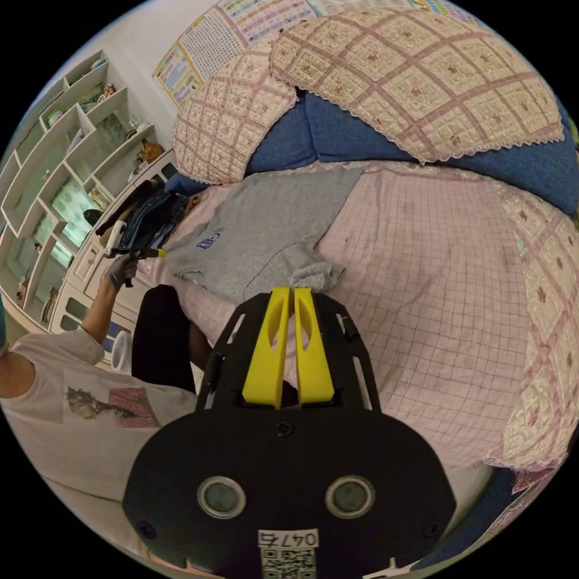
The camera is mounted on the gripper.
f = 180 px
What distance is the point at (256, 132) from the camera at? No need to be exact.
29 inches

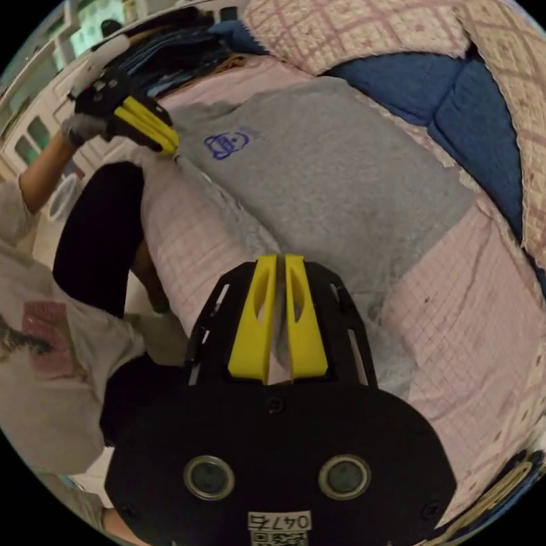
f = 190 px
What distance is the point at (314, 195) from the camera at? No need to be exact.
14 inches

